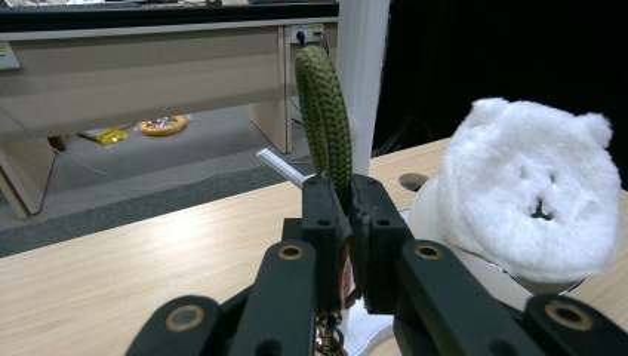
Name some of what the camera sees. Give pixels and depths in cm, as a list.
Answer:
- thin white peg [279, 166]: 18.6 cm

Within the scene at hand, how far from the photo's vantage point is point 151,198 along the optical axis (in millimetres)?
1490

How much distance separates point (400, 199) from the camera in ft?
1.414

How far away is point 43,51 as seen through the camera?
1.120 meters

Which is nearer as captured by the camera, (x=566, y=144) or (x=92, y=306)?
(x=566, y=144)

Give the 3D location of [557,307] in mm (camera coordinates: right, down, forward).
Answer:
(44, 23, 57)

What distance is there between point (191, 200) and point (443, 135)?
115.1cm

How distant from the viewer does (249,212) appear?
15.60 inches

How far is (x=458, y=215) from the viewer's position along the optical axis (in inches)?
8.44

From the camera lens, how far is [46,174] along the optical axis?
1.570 meters

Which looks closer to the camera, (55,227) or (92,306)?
(92,306)

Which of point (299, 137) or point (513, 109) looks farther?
point (299, 137)

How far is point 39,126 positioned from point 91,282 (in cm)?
129.9

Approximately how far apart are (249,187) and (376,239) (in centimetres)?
153.7

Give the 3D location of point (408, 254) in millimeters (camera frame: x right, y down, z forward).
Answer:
(22, 17, 72)

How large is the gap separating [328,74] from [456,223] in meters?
0.159

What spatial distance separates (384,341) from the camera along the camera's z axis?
0.856 feet

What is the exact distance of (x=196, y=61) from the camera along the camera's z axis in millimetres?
1375
